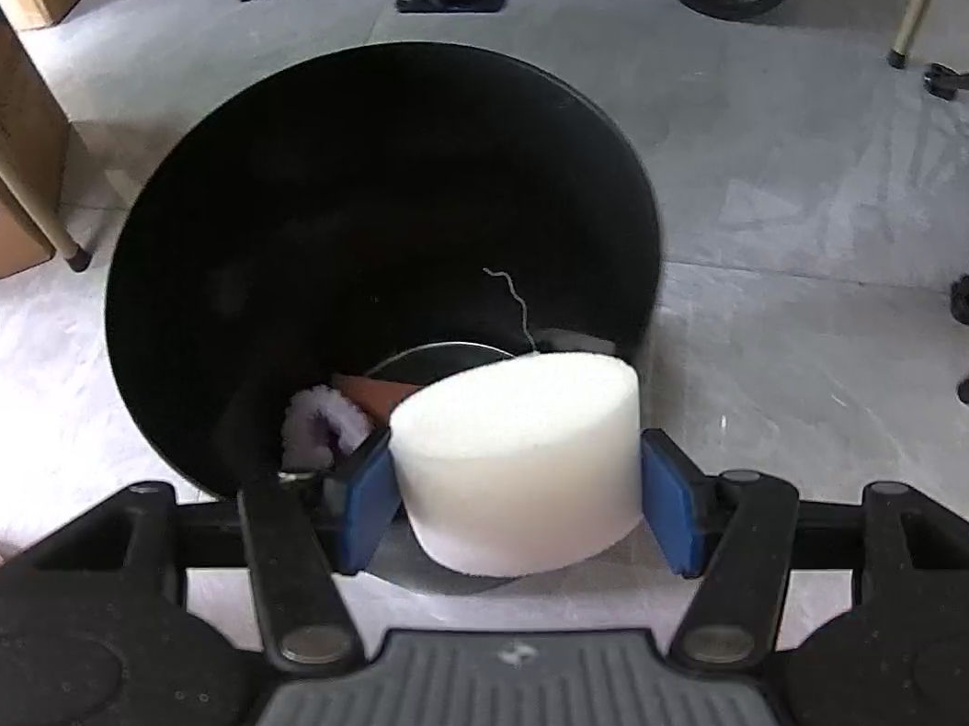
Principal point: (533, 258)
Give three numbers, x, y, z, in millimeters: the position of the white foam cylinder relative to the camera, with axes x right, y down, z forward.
(0, 29, 114)
